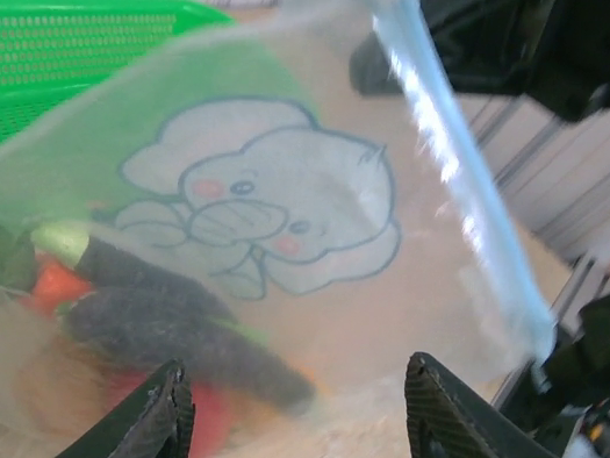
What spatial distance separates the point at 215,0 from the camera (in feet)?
2.640

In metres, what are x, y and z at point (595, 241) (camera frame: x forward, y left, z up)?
(0.738, -0.467, -0.019)

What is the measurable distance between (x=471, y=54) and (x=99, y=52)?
0.473 m

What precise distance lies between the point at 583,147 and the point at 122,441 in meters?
0.797

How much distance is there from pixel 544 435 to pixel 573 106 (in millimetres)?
416

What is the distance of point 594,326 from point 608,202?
34.2 centimetres

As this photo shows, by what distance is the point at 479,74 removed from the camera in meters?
0.181

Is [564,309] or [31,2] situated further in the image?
[564,309]

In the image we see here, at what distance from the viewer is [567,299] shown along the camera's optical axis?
65.5 cm

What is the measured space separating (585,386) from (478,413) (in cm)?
48.0

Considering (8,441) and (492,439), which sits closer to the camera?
(492,439)

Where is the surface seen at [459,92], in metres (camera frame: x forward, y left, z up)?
(0.183, -0.062, 0.055)

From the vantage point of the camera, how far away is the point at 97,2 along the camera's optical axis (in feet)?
1.579

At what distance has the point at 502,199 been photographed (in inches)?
31.93

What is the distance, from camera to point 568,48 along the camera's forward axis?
0.565 feet

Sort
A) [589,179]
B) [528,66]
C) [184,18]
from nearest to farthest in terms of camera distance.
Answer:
1. [528,66]
2. [184,18]
3. [589,179]

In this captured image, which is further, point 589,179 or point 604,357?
point 589,179

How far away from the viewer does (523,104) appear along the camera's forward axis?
73.2cm

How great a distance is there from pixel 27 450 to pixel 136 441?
0.311 m

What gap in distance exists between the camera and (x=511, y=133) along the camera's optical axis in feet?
2.495

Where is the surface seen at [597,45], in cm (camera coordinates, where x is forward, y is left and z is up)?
(16.4, -10.6, 6.6)

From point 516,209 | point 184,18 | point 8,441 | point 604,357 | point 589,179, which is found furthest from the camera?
point 516,209

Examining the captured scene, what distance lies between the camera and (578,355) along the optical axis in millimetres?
463
